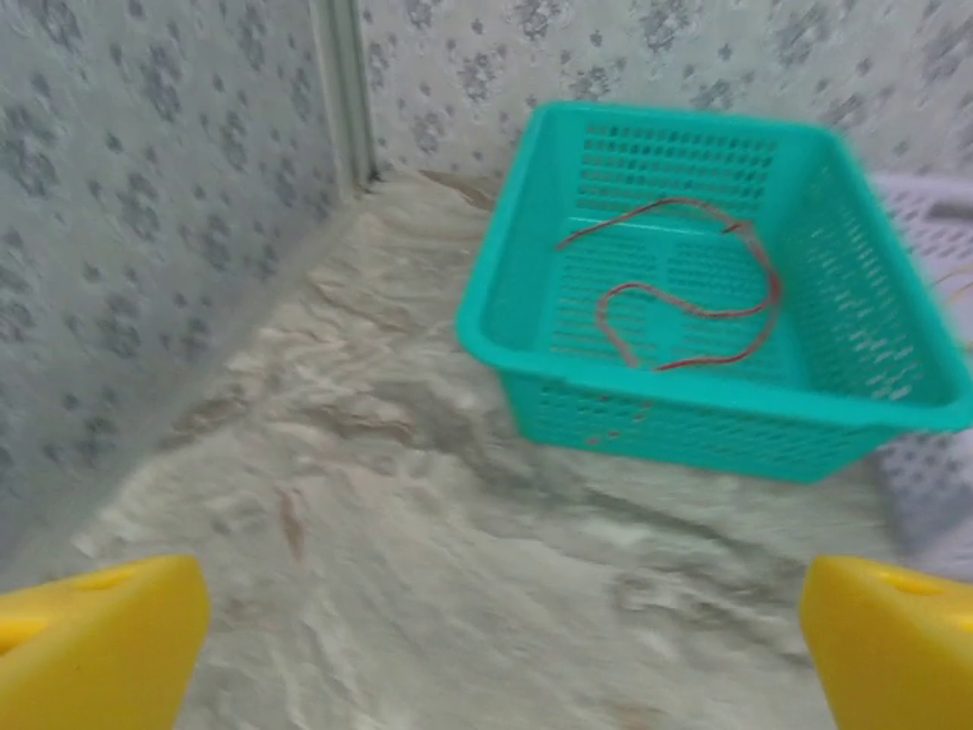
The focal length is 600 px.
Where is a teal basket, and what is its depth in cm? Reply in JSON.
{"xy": [859, 365], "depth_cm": 36.8}
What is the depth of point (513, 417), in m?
0.406
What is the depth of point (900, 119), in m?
0.527
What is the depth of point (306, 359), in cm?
44.4
